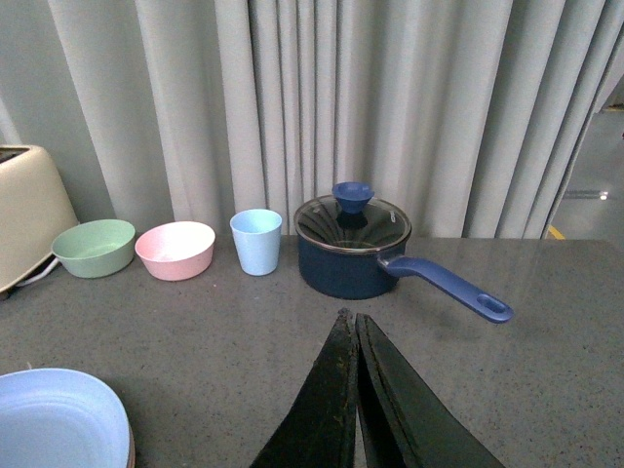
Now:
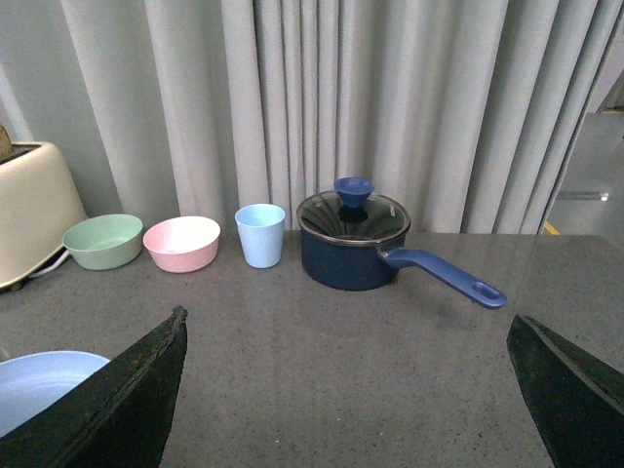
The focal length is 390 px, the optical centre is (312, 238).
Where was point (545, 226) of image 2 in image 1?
[549, 230]
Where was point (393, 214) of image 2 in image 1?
[393, 219]
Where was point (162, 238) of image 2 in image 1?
[155, 245]
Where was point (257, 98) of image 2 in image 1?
[253, 100]
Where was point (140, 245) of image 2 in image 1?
[133, 252]
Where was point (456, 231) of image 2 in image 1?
[458, 235]
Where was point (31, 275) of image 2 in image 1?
[19, 284]
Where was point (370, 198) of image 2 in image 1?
[370, 203]
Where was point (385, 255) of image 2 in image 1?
[385, 264]
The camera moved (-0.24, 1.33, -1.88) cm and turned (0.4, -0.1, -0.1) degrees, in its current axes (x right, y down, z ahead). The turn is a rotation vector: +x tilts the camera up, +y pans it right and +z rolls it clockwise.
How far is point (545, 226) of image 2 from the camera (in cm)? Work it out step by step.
Same point in image 1: (549, 230)
Lens distortion: small
Corrected for the turn = (549, 230) rotated by (-0.4, 0.1, 0.1) degrees = (550, 233)
Parallax in y = 233 − 226 = 7 px, too small to triangulate
Depth by eye ≈ 74.7 cm
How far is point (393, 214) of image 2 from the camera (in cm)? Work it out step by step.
Same point in image 1: (393, 219)
Lens distortion: small
Corrected for the turn = (393, 219) rotated by (-0.4, 0.1, 0.1) degrees = (394, 222)
Parallax in y = 222 − 214 = 8 px, too small to triangulate
Depth by eye ≈ 59.0 cm
